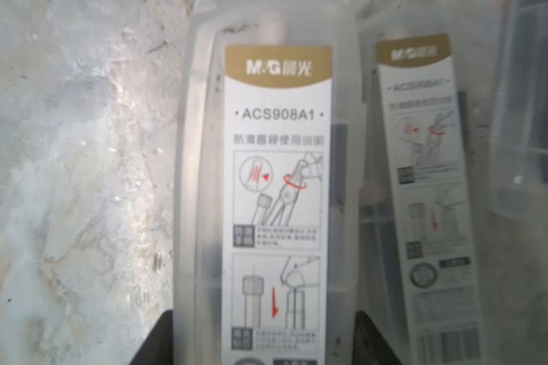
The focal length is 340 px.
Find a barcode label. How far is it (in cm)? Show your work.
Location: (442, 348)
Edges: (418, 352), (479, 343)
Size in pixels = √((479 - 418)² + (352 - 343)²) = 62 px
Actual size ≈ 2.0 cm
Depth = focal length × actual size / size in pixels = 340 × 2.0 / 62 = 11.0 cm
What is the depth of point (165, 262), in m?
0.12
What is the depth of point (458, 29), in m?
0.13
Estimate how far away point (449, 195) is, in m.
0.11
